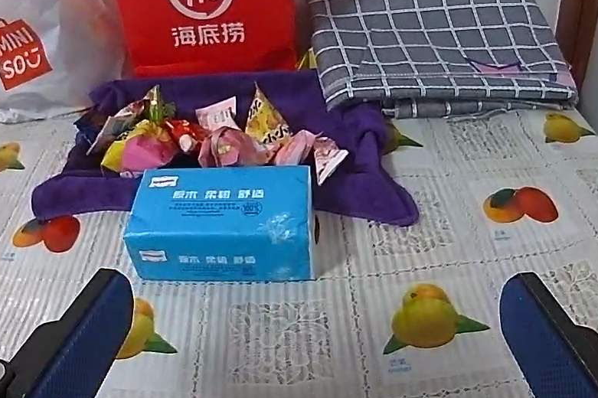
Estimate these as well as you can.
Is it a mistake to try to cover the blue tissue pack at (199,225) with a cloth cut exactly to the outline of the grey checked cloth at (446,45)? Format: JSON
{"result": "no"}
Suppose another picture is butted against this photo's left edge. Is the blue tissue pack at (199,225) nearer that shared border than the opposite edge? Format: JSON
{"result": "yes"}
